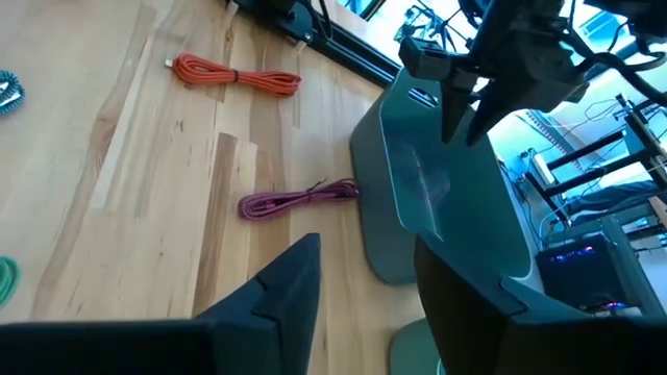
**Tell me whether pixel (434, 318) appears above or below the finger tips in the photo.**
Below.

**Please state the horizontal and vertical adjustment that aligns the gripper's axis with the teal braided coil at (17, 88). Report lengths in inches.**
9.8 inches to the left, 1.5 inches up.

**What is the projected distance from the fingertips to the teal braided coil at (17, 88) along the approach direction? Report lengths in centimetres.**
Approx. 15.8 centimetres.

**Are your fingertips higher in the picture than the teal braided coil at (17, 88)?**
No.

